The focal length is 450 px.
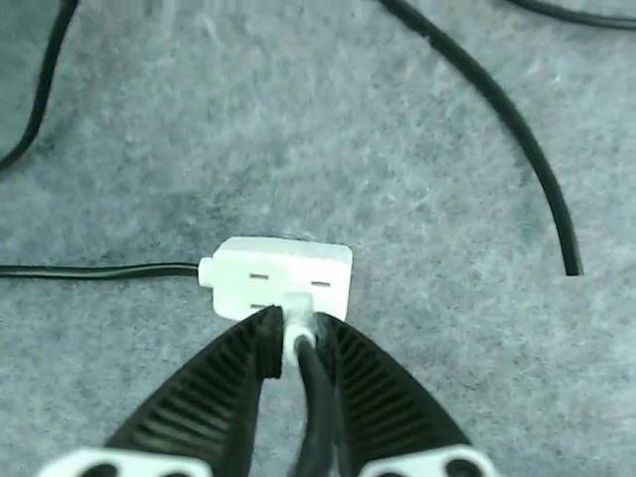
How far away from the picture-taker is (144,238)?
0.527 ft

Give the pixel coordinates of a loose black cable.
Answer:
(528, 139)

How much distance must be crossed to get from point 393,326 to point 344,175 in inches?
2.41

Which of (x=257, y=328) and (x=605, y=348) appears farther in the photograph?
(x=605, y=348)

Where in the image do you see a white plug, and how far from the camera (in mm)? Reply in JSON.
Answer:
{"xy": [294, 303], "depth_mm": 139}

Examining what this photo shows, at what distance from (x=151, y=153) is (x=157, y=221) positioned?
24 millimetres

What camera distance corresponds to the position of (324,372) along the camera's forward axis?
10.9 centimetres

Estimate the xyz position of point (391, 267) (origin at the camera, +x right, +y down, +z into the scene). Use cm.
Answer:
(2.2, 1.0, 16.0)

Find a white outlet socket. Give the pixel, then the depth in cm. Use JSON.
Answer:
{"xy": [282, 278], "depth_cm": 15.1}

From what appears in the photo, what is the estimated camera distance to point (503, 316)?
0.164m

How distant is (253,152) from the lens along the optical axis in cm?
14.7

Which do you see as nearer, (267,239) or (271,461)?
(267,239)

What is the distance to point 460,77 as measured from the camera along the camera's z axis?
0.443ft

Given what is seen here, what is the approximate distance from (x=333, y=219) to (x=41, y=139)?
0.101 meters

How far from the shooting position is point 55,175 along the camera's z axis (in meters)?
0.154

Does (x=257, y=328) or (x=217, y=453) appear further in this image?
(x=257, y=328)

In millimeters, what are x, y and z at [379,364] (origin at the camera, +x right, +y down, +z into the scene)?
(12, 29, 105)

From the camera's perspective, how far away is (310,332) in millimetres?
126

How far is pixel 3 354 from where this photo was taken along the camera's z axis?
18.4 centimetres
